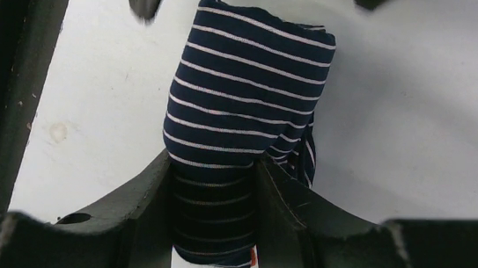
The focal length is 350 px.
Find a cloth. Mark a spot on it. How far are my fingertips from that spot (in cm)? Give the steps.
Where the fingertips would meet: pixel (214, 155), depth ≈ 14.9 cm
Cloth: pixel (249, 81), depth ≈ 11.9 cm
Ahead = object depth − fingertip depth = 11.9 − 14.9 = -3.0 cm
Right of the fingertips ≈ 1.2 cm
Down from the fingertips ≈ -2.9 cm
Straight-line distance = √(ahead² + right² + down²) = √((-3.0)² + 1.2² + (-2.9)²) = 4.3 cm
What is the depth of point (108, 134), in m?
0.180
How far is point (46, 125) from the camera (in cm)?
18.5
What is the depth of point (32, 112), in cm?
20.1
